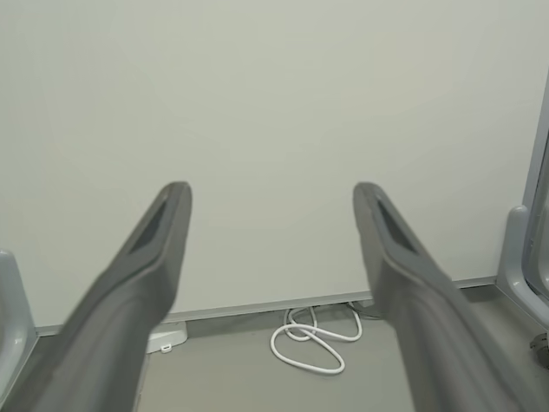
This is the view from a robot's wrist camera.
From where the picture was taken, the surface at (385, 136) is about 73.2 cm away.
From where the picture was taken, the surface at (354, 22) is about 64.2 cm away.
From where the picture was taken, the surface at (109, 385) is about 6.7 cm away.
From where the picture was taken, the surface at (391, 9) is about 64.1 cm away.
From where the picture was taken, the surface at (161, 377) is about 79.4 cm away.
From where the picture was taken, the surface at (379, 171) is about 75.8 cm away.
